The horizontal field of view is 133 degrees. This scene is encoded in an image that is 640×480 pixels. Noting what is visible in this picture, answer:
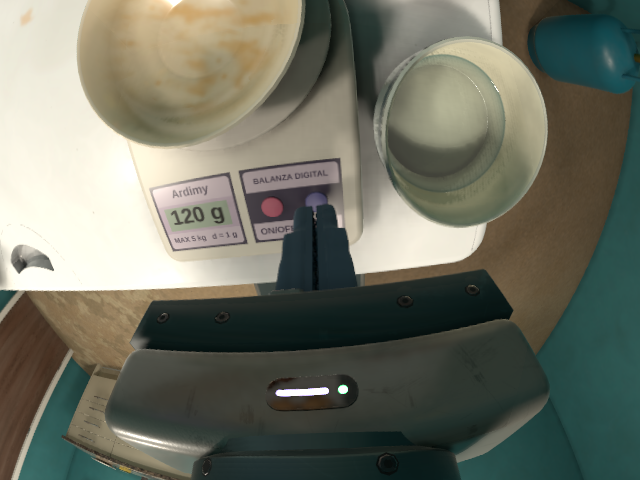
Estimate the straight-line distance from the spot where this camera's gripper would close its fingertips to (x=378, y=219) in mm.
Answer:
77

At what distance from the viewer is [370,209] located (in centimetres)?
21.7

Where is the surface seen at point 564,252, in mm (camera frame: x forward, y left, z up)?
(1338, -1636, -84)

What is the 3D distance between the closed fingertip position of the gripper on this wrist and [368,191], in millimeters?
65

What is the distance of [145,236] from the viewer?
0.733 ft

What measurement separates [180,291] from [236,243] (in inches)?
55.92

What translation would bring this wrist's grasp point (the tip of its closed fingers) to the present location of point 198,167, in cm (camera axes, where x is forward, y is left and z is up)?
(0.4, 7.8, 3.6)

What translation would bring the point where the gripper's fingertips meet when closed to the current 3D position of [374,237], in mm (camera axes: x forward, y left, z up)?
(67, -48, -10)

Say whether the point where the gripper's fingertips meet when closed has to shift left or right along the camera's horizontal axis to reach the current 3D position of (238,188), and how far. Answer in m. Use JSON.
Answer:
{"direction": "left", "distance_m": 0.052}

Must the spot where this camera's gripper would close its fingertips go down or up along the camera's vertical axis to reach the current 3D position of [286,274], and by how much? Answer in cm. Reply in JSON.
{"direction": "down", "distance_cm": 2.5}

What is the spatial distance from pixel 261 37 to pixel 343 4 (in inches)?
2.21

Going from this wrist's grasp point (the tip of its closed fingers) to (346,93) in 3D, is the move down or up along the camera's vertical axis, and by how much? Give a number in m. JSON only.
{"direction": "up", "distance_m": 0.074}

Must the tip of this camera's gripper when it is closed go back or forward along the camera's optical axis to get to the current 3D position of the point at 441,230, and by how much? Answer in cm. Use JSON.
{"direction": "forward", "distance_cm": 6.5}

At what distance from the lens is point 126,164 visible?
7.32 inches

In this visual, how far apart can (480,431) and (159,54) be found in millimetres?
200

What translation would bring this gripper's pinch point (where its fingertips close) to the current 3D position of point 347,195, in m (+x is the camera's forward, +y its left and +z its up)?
(0.018, -0.021, 0.018)

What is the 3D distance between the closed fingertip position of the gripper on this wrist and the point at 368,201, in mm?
66

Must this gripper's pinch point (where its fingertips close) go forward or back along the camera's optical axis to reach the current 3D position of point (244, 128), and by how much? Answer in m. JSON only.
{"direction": "back", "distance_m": 0.019}

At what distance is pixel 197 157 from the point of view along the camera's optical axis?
0.163 meters

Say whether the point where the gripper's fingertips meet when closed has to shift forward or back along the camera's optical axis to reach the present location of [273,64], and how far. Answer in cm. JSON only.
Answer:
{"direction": "back", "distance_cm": 6.2}
